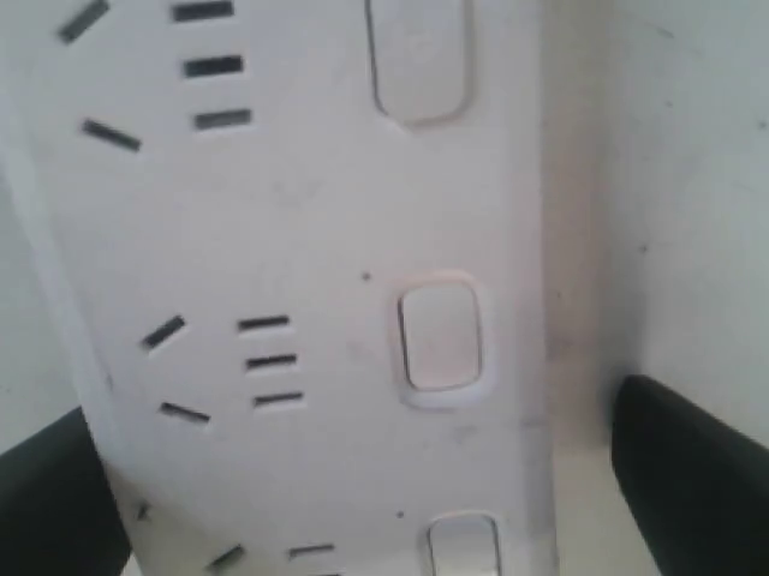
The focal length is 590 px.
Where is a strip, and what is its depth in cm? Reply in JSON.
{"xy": [302, 240], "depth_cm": 8.1}
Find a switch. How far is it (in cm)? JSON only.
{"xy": [441, 337], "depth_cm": 8.7}
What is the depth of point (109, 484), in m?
0.10
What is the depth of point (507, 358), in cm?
8.8
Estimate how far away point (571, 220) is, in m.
0.11
